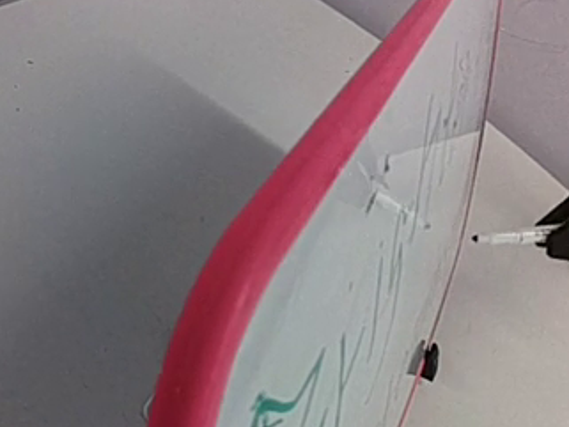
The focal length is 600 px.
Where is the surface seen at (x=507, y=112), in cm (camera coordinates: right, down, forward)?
(31.7, -14.6, 81.4)

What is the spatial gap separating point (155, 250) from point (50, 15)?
318mm

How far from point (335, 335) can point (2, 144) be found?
40.8 cm

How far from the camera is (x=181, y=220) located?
453 mm

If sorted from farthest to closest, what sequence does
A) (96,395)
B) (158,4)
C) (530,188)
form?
(530,188)
(158,4)
(96,395)

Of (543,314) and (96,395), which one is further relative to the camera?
(543,314)

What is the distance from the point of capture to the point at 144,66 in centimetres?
57.0

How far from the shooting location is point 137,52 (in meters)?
0.58

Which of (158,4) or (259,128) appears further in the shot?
(158,4)

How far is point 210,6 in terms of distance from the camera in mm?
707

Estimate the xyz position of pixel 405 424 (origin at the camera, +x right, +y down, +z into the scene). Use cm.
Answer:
(8.9, 14.8, 40.8)

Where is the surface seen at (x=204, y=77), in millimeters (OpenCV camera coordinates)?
(-78, -138, 595)

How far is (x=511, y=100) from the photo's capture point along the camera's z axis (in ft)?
2.63

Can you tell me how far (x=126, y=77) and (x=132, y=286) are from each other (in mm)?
240

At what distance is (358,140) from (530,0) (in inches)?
30.35

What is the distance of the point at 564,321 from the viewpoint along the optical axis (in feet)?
1.87

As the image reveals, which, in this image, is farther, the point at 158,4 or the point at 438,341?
the point at 158,4

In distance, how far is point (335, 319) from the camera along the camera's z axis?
0.10 metres

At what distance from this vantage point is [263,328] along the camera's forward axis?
2.53 inches

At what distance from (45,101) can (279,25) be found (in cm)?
34.9

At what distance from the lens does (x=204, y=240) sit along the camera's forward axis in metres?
0.45

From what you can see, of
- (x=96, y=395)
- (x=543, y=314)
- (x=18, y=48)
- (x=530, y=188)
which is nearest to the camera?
(x=96, y=395)

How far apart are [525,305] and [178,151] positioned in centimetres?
36.1
